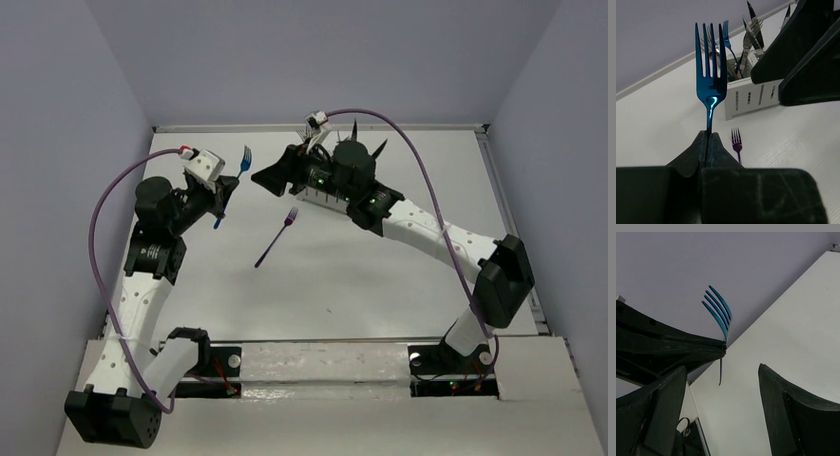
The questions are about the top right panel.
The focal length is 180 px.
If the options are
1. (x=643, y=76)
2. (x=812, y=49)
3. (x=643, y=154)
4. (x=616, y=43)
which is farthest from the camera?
(x=643, y=76)

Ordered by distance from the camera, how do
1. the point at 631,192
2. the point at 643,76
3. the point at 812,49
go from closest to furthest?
the point at 631,192 → the point at 812,49 → the point at 643,76

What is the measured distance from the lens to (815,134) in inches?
18.80

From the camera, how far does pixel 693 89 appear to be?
1.880 feet

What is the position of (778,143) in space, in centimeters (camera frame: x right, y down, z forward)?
(12.7, 7.9, 46.7)

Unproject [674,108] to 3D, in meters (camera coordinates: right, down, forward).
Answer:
(-0.160, -0.012, 0.536)

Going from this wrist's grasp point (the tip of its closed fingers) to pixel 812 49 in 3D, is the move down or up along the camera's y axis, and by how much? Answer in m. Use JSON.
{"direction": "up", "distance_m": 0.053}

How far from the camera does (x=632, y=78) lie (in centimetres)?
59.7

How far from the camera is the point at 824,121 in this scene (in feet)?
1.631

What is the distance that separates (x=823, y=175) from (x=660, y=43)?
23.23 inches

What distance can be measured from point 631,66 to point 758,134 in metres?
0.447

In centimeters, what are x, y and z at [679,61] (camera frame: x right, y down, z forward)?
(-17.9, -18.5, 65.9)

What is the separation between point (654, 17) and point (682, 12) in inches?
3.63

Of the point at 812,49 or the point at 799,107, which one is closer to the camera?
the point at 812,49

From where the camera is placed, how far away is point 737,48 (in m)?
0.674

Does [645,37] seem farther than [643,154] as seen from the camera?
Yes

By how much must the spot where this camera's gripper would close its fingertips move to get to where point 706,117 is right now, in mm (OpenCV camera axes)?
(-47, -4, 368)

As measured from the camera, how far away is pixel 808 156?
44.5 centimetres

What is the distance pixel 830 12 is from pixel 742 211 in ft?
0.603

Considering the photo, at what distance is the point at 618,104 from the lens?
54.8 centimetres

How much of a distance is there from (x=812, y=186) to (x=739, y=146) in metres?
0.434

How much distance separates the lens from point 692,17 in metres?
0.593

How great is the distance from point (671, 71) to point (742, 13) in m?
0.365

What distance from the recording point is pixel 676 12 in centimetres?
54.6

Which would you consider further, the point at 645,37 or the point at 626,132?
the point at 645,37

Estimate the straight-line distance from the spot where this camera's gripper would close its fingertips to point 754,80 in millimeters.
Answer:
65

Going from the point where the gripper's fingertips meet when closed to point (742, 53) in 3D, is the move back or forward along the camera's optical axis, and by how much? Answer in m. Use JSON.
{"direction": "forward", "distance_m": 0.308}
